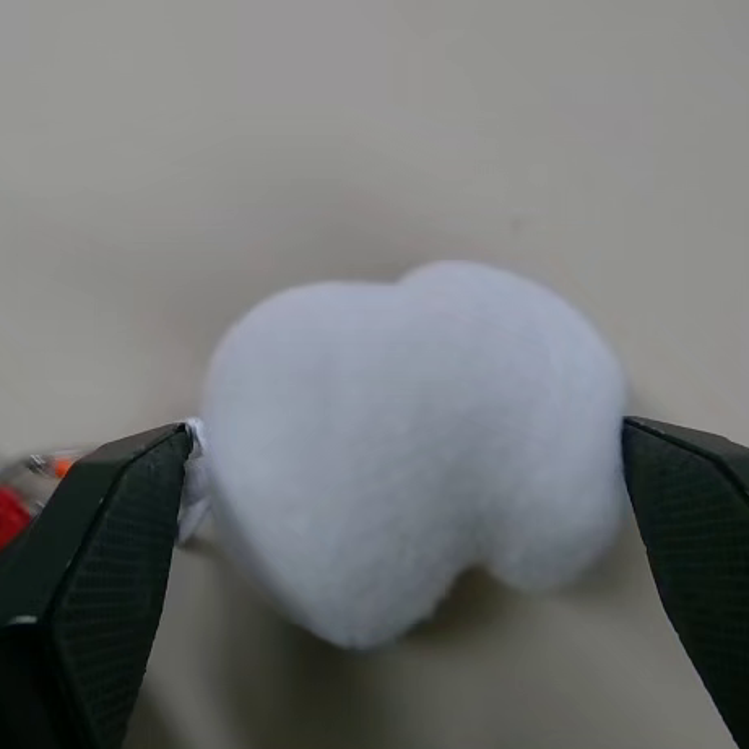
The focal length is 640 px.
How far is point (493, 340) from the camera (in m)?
0.09
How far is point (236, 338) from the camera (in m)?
0.10
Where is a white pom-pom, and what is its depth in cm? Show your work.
Position in the image: (415, 437)
Edge pixels: (210, 488), (622, 418)
Span in pixels = √((622 - 210)² + (488 - 418)²) = 418 px
Actual span ≈ 6.0 cm
Depth = focal length · actual span / span in pixels = 640 · 6.0 / 418 = 9.2 cm
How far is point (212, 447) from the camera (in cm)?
9.1
